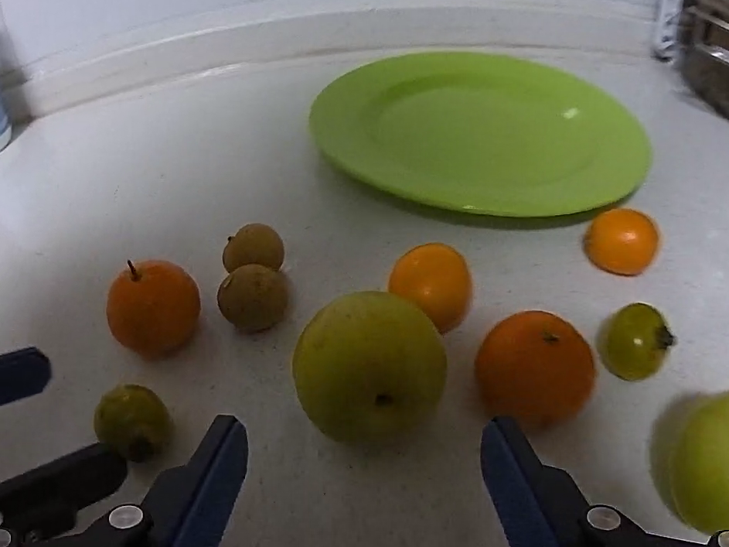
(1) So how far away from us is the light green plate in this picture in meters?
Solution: 0.293
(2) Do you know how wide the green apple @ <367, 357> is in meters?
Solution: 0.047
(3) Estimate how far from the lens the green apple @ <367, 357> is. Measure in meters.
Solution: 0.136
